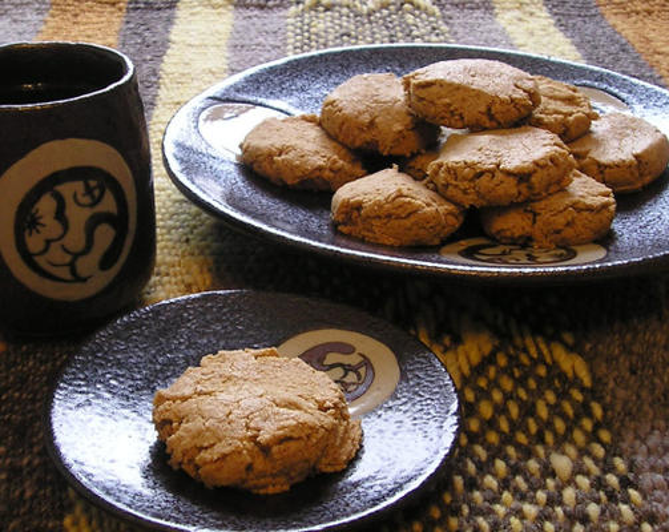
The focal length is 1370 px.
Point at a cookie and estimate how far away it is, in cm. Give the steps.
Pixel: (254, 420)
Edge pixels: (153, 415), (361, 428)
Size in pixels = sqrt((361 - 153)^2 + (428 - 415)^2) = 208 px
True size ≈ 6.8 cm
Depth = focal length * true size / size in pixels = 1370 * 6.8 / 208 = 44.8 cm
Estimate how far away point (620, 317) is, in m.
0.550
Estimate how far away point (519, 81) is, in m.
0.607
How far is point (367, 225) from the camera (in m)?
0.561
